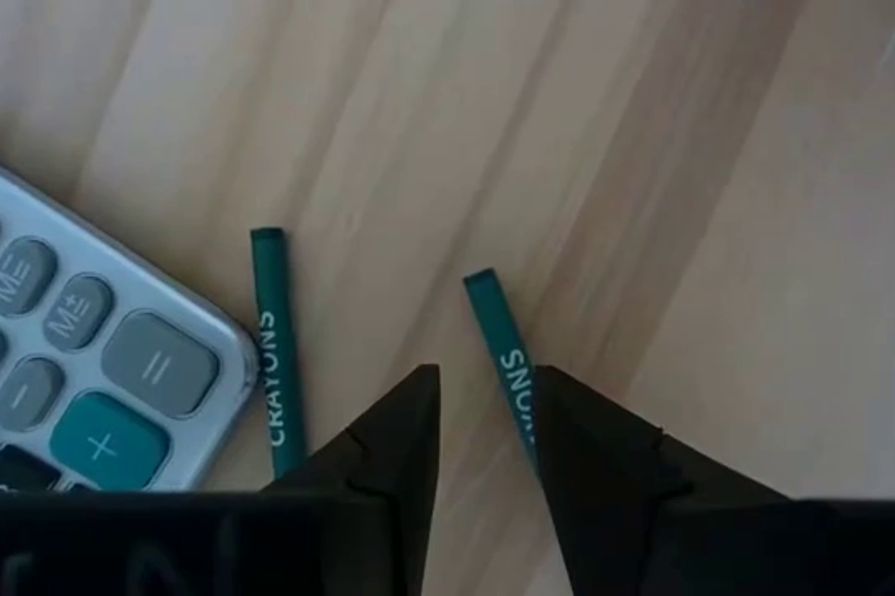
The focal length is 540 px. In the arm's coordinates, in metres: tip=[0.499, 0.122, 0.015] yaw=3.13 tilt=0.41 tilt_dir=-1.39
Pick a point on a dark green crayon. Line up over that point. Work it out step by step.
Dark green crayon: at (504, 365)
Going straight down, the gripper lands at: (496, 387)
Offset right in the picture ≈ 0.002 m
Offset up in the picture ≈ 0.005 m
Picture right, in the arm's axes = (cos(yaw), sin(yaw)) = (cos(3.13), sin(3.13)) = (-1.000, 0.012)
Picture up, in the arm's axes = (-sin(yaw), cos(yaw)) = (-0.012, -1.000)
Move = offset right × picture right + offset up × picture up = 0.002 × (-1.000, 0.012) + 0.005 × (-0.012, -1.000) = (-0.002, -0.005) m
Target = tip + move = (0.499, 0.122) + (-0.002, -0.005) = (0.497, 0.117) m
Distance to move = √((-0.002)² + (-0.005)²) = 0.005 m
Lined up already (within 0.02 m)? 0.005 < 0.02, so yes
